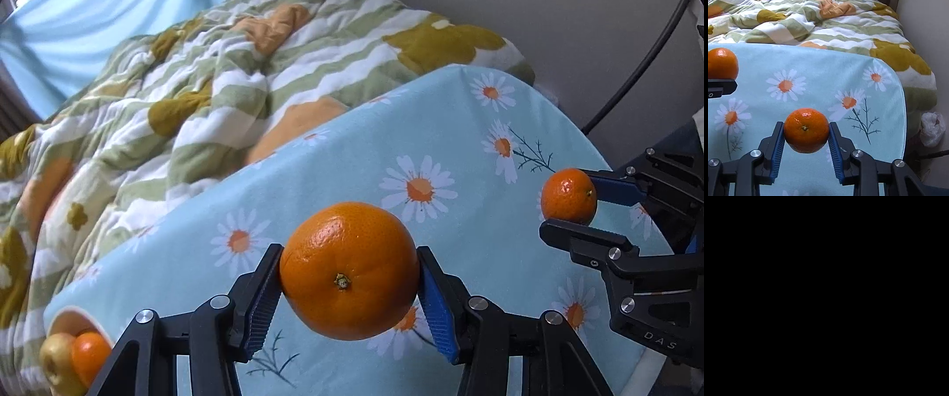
- What's the camera depth reading for the smaller mandarin at x=806, y=129 (cm)? Tell me briefly.
- Estimated at 9.8 cm.
- What's the camera depth reading for the point at x=859, y=31 (cm)? Tell me briefly.
- Estimated at 61.5 cm.
- What's the camera depth reading for the point at x=907, y=133 (cm)? Tell me briefly.
- Estimated at 50.1 cm.
- What's the camera depth reading for the point at x=793, y=28 (cm)? Tell me briefly.
- Estimated at 49.1 cm.
- What's the camera depth reading for the point at x=817, y=170 (cm)? Tell me briefly.
- Estimated at 15.8 cm.
- What's the camera depth reading for the point at x=857, y=163 (cm)? Tell me briefly.
- Estimated at 7.5 cm.
